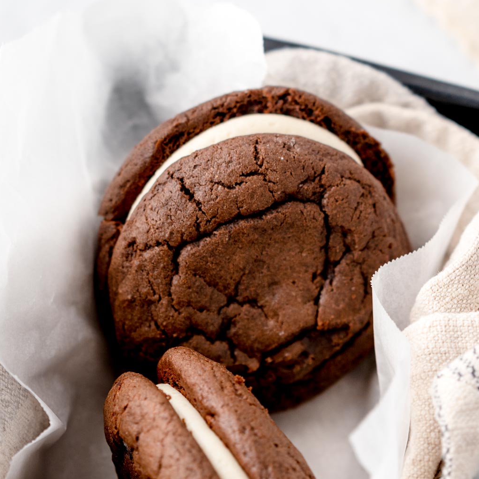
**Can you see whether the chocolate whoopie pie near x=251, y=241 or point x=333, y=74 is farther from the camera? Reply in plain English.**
Point x=333, y=74 is further away.

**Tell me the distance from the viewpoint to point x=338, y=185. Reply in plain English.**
About 23.8 cm from the camera.

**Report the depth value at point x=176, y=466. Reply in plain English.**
That's 20.3 cm.

